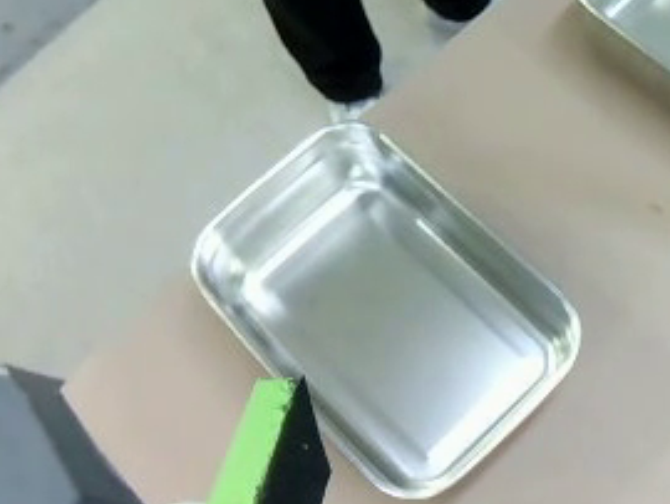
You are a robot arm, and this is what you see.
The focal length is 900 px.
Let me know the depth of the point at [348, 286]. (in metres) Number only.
0.502
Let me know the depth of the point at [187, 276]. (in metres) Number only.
0.526
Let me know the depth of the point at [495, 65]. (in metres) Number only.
0.540
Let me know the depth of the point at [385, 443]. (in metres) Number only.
0.463
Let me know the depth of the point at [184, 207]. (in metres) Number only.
1.578
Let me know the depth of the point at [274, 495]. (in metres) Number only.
0.119
